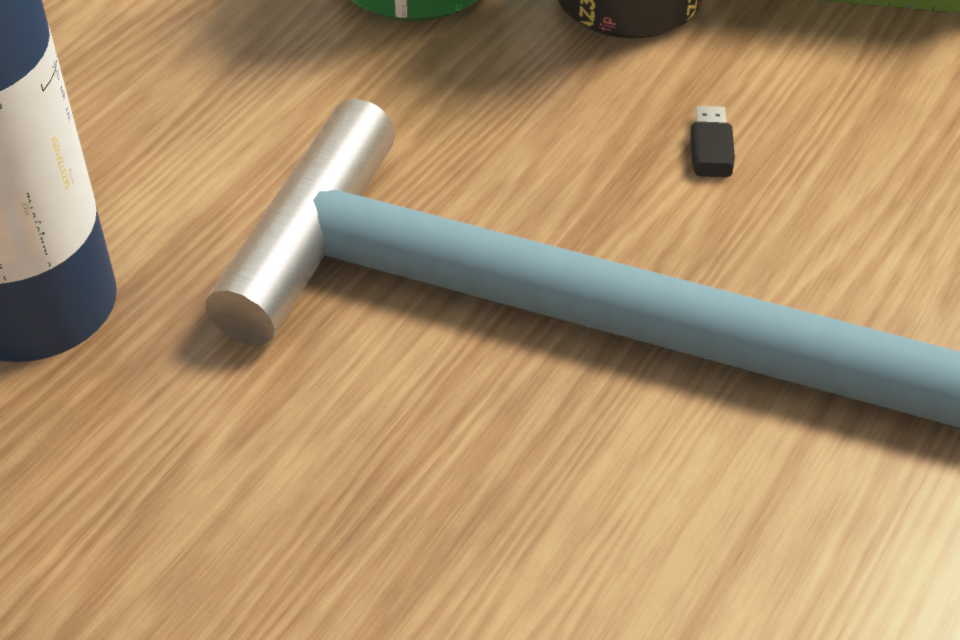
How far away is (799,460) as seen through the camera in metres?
0.49

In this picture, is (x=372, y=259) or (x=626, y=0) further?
(x=626, y=0)

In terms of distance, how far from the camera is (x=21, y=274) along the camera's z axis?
1.611 ft

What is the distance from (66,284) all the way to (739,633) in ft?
0.82

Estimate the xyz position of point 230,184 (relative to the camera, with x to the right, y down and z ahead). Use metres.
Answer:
(-0.098, -0.053, 0.583)

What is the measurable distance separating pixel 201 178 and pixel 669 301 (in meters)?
0.20

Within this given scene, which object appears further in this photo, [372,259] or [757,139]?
[757,139]

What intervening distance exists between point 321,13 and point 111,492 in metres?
0.27

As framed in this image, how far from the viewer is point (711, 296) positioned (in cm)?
50.8

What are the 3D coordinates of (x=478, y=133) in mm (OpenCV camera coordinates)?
(-1, -76, 604)

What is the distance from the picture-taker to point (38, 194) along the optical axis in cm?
47.4

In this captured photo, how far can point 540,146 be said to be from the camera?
0.60 m

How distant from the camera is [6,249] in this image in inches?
18.95

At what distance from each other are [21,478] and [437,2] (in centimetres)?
27.9

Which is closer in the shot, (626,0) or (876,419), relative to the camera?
(876,419)

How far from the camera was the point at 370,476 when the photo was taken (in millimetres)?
488

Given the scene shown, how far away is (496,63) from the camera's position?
635mm
